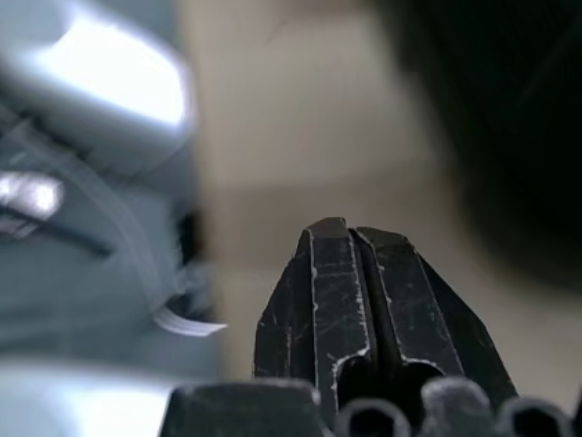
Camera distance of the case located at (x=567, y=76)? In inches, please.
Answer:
About 5.0 inches
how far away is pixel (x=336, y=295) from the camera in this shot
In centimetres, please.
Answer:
About 7.2 centimetres
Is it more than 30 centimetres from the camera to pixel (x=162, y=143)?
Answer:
Yes
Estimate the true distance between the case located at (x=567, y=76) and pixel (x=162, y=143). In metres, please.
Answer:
About 0.309 metres
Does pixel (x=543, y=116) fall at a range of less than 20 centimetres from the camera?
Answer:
Yes
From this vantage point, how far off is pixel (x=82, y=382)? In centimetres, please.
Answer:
About 27.1 centimetres
